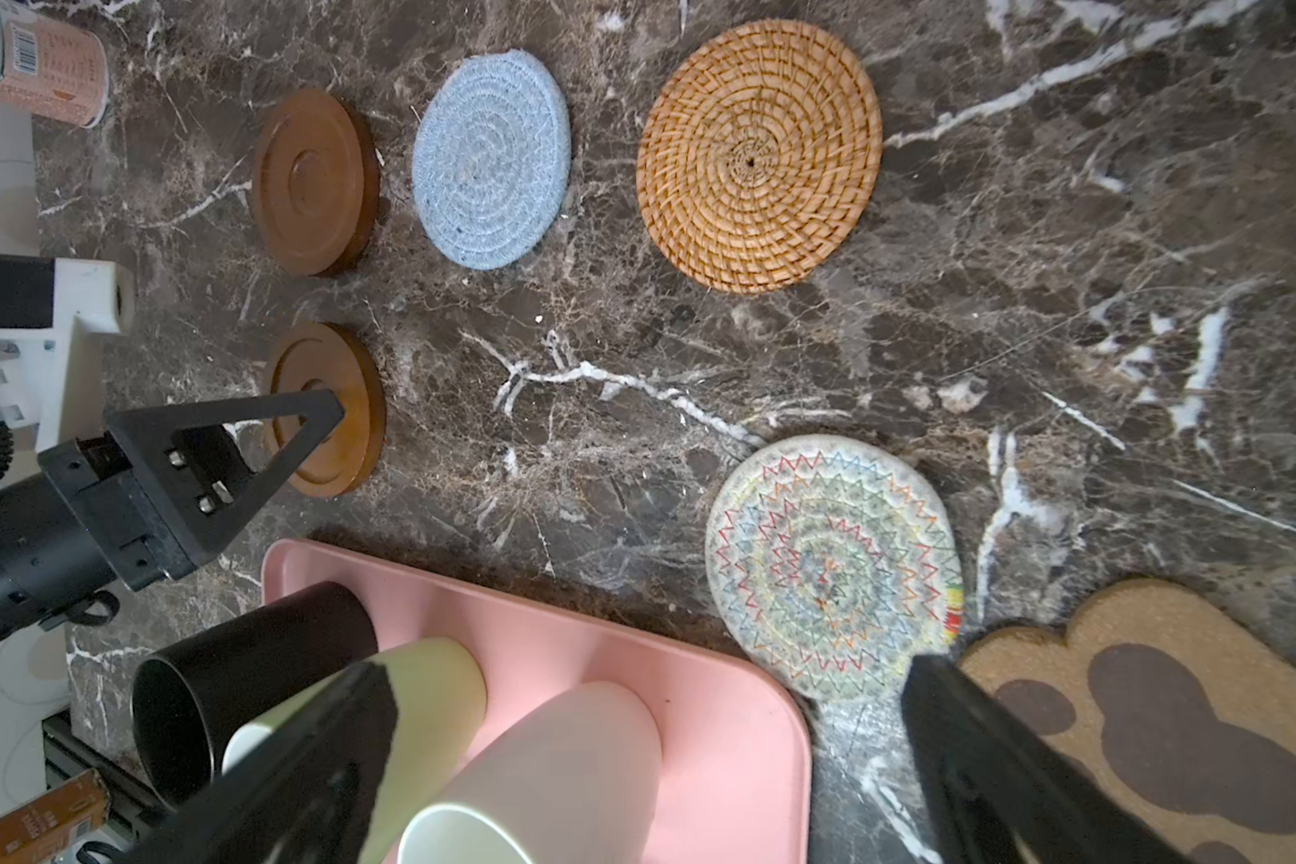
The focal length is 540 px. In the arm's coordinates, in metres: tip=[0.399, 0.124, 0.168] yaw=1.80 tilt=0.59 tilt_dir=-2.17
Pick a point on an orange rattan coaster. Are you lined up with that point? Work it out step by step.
Orange rattan coaster: pixel (763, 133)
Going straight down, the gripper lands at: (794, 498)
Error right in the image ≈ -0.015 m
Error up in the image ≈ 0.146 m
Image right, in the arm's axes = (cos(yaw), sin(yaw)) = (cos(1.80), sin(1.80)) = (-0.227, 0.974)
Image up, in the arm's axes = (-sin(yaw), cos(yaw)) = (-0.974, -0.227)
Move = error right * image right + error up * image up = -0.015 * (-0.227, 0.974) + 0.146 * (-0.974, -0.227) = (-0.139, -0.048) m
New position = tip + move = (0.399, 0.124) + (-0.139, -0.048) = (0.260, 0.076) m
Distance to move = sqrt((-0.139)^2 + (-0.048)^2) = 0.147 m
Lined up (within 0.02 m)? 0.147 >= 0.02, so no
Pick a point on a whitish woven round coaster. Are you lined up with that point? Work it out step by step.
Whitish woven round coaster: pixel (493, 136)
Going straight down, the gripper lands at: (794, 498)
Error right in the image ≈ -0.160 m
Error up in the image ≈ 0.166 m
Image right, in the arm's axes = (cos(yaw), sin(yaw)) = (cos(1.80), sin(1.80)) = (-0.227, 0.974)
Image up, in the arm's axes = (-sin(yaw), cos(yaw)) = (-0.974, -0.227)
Move = error right * image right + error up * image up = -0.160 * (-0.227, 0.974) + 0.166 * (-0.974, -0.227) = (-0.125, -0.194) m
New position = tip + move = (0.399, 0.124) + (-0.125, -0.194) = (0.274, -0.070) m
Distance to move = sqrt((-0.125)^2 + (-0.194)^2) = 0.231 m
Lined up (within 0.02 m)? 0.231 >= 0.02, so no
